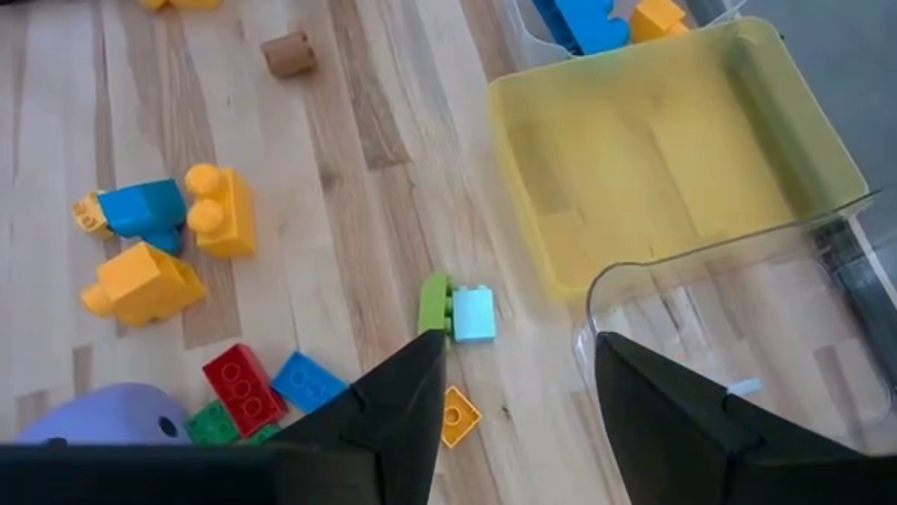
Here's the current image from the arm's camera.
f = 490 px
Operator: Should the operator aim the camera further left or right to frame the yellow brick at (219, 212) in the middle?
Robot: left
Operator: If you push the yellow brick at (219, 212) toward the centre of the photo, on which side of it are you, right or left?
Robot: left
